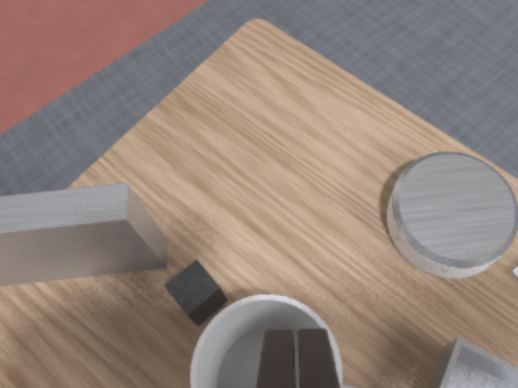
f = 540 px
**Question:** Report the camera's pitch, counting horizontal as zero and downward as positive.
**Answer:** Approx. 66 degrees.

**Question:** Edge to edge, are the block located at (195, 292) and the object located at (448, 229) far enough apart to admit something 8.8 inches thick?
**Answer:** No.

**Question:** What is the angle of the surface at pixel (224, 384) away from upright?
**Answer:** Approx. 90 degrees.

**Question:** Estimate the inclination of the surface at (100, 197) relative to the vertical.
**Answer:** Approx. 90 degrees.

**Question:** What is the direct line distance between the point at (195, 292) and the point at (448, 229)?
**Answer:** Approx. 6.6 inches.

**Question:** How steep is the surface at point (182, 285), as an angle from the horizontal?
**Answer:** Approx. 0 degrees.

